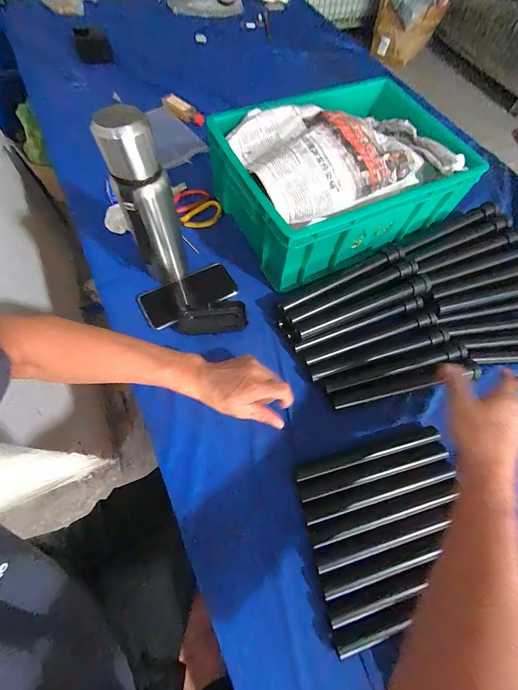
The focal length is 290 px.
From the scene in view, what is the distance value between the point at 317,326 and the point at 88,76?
1019mm

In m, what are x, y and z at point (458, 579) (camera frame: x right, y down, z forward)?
(0.162, 0.191, 0.236)

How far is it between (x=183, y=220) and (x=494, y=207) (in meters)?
0.617

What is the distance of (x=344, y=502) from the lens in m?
0.375

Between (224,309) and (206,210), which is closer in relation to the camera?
(224,309)

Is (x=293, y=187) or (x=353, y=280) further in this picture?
(x=353, y=280)

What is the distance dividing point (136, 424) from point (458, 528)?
105.9 centimetres

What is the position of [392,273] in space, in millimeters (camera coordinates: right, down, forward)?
(231, -123, 499)

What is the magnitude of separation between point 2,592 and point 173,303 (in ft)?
1.258

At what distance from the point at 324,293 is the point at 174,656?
1.861 ft

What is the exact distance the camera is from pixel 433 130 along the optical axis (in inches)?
22.82

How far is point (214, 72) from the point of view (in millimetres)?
972

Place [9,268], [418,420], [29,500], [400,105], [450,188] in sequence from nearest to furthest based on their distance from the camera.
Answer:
[418,420] < [450,188] < [400,105] < [29,500] < [9,268]

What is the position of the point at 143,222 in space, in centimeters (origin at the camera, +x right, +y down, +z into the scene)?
(-16.1, -17.1, 40.5)

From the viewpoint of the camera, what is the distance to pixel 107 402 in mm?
1079

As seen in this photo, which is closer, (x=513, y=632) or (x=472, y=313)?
(x=513, y=632)

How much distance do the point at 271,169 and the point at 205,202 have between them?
0.695ft

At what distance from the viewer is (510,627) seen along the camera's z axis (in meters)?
0.196

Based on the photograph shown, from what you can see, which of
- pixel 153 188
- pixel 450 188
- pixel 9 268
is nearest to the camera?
pixel 153 188

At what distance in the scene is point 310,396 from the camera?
446 mm

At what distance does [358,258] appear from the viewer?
568mm

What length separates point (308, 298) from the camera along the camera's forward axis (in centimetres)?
48.1

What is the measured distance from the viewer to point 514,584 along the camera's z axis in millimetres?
212
